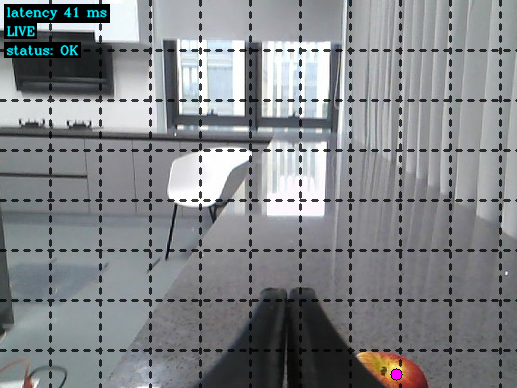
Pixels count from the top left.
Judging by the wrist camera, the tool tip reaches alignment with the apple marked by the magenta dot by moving down.
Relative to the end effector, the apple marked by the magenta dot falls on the right.
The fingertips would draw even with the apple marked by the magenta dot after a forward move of 194 mm.
